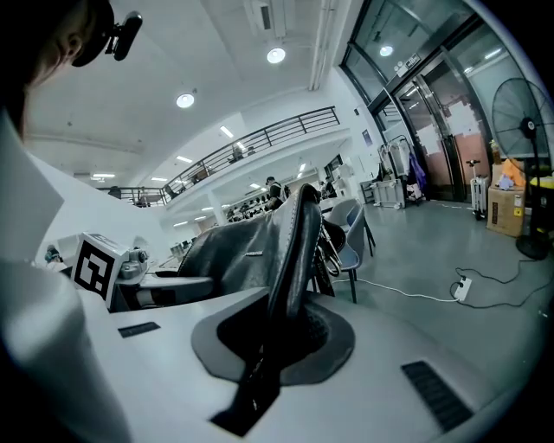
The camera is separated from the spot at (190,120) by 12 feet.
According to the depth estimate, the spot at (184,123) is 12 feet from the camera.
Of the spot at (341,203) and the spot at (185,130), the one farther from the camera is the spot at (185,130).
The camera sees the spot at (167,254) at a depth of 9 feet.
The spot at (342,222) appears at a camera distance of 4 feet.
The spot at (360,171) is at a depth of 13 feet.
